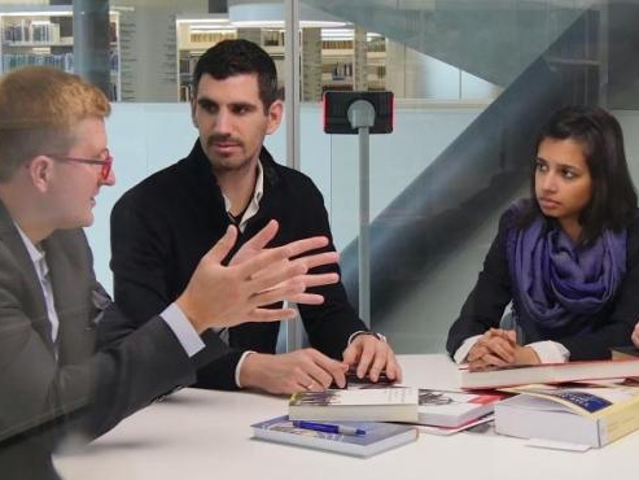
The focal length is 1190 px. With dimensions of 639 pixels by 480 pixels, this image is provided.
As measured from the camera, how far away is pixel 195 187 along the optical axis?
8.88 feet

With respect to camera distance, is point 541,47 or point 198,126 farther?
point 541,47

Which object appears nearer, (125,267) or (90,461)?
(90,461)

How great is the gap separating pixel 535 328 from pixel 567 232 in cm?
26

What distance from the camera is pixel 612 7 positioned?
14.9 feet

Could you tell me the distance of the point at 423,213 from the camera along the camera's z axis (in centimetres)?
487

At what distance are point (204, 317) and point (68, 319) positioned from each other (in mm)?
364

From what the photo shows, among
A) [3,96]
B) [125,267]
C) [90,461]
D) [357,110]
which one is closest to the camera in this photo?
[90,461]

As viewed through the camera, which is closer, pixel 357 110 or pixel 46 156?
pixel 46 156

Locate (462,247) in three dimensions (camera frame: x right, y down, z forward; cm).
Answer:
(58, 3, 486)

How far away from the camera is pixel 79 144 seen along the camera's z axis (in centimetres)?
206

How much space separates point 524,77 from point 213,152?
227cm

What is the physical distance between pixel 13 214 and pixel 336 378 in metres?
0.64

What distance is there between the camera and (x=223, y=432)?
6.28 ft

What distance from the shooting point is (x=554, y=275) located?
287 cm

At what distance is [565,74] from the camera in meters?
4.70

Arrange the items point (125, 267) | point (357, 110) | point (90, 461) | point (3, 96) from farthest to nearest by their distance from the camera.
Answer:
1. point (357, 110)
2. point (125, 267)
3. point (3, 96)
4. point (90, 461)

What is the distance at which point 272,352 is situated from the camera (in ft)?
9.88

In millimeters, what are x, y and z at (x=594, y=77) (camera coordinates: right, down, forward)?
(1079, -640, 4625)

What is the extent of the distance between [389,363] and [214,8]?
230 centimetres

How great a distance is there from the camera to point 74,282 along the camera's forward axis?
2.18m

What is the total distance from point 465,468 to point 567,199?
51.1 inches

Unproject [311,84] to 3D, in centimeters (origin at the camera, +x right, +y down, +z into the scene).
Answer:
(-3, -59, 456)
